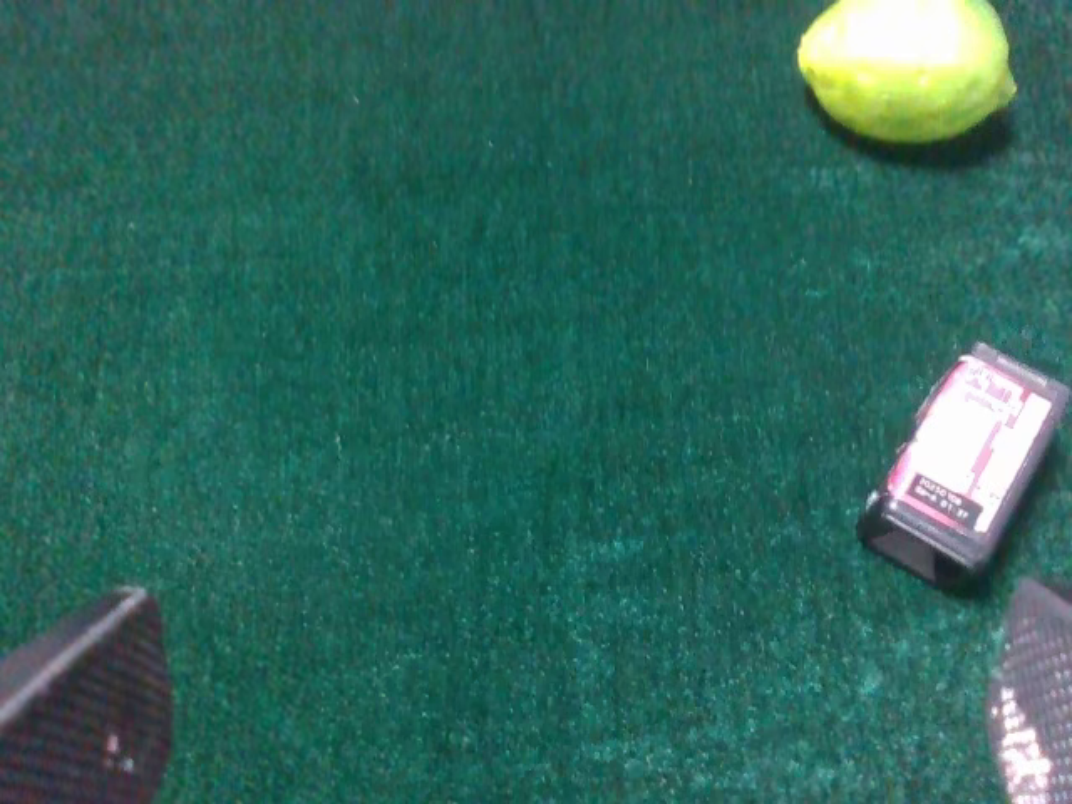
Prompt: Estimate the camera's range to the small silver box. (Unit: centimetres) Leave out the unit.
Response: 36.1

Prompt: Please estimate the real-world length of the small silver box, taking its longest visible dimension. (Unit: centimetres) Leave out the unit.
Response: 8.5

